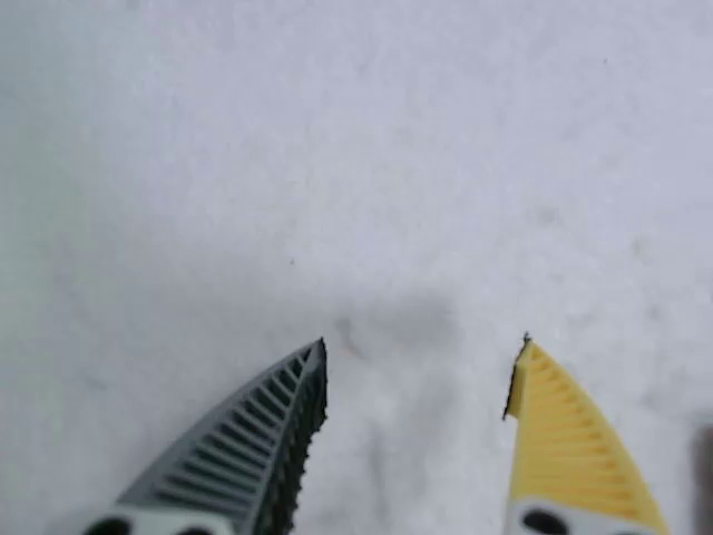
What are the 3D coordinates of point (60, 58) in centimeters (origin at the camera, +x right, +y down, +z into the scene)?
(-8.6, -6.1, 14.7)

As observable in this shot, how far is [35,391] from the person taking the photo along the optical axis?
5.57 inches

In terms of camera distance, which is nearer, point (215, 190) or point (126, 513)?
point (126, 513)

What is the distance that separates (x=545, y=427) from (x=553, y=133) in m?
0.085

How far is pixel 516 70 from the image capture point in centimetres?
14.6

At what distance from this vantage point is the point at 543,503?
0.273 ft

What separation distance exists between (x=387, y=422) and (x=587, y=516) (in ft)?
0.221

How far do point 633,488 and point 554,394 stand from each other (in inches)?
1.00

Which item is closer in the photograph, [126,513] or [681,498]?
[126,513]

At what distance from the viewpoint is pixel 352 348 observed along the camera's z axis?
0.467 ft

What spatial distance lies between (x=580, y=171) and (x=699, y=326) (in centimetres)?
5.5

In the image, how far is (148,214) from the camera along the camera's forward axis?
144 millimetres

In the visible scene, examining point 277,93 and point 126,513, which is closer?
point 126,513

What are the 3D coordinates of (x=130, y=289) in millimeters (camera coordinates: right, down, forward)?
(-64, 6, 143)

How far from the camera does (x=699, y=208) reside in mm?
144

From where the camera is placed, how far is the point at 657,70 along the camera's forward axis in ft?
0.479

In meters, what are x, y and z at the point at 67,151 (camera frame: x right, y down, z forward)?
(-0.083, -0.034, 0.145)

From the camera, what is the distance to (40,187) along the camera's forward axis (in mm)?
145

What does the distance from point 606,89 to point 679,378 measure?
0.277 ft

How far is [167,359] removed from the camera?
0.466 feet

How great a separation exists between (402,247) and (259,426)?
6.8cm
